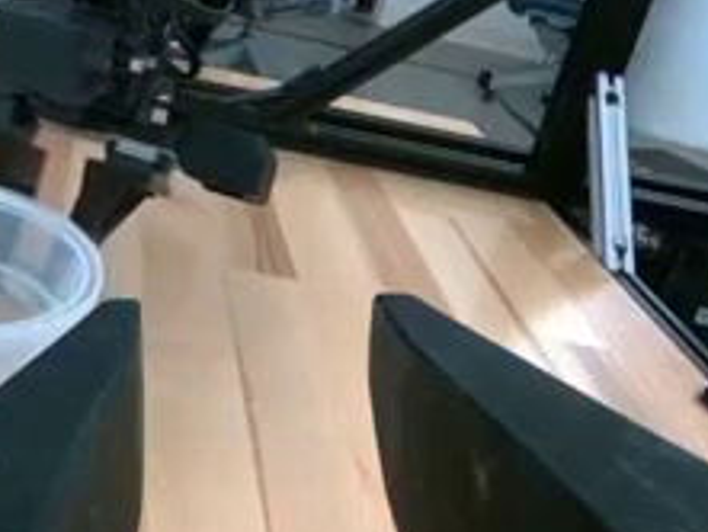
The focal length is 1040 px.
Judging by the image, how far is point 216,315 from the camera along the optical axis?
19.73 inches

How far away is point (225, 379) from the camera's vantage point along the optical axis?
450 mm

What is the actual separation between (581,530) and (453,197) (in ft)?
2.299

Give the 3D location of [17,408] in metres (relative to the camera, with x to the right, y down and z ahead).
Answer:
(-0.025, 0.011, 0.077)

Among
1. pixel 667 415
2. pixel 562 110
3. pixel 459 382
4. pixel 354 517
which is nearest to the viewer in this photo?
pixel 459 382

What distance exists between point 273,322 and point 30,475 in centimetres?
44.6

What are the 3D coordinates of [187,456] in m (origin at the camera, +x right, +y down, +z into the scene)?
(-0.064, 0.072, 0.395)

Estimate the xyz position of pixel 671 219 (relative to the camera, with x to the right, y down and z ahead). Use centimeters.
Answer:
(22.8, -3.7, 81.1)

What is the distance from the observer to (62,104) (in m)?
0.399

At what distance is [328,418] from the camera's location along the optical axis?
0.449 metres

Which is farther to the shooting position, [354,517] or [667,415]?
[667,415]

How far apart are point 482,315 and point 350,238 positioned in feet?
0.305

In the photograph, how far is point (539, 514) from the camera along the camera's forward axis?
7.4 cm

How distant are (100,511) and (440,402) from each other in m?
0.029

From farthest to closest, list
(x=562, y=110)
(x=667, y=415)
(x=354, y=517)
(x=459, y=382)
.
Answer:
(x=562, y=110) > (x=667, y=415) > (x=354, y=517) > (x=459, y=382)

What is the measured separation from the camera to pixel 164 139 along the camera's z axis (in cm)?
44.1

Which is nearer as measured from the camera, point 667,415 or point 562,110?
point 667,415

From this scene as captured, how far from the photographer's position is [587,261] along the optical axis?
0.726 metres

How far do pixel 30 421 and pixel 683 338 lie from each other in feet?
2.000

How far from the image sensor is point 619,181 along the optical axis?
0.756 meters

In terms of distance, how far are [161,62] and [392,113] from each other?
450 millimetres

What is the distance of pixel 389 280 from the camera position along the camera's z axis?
59.8cm

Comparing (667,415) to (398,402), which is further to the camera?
(667,415)
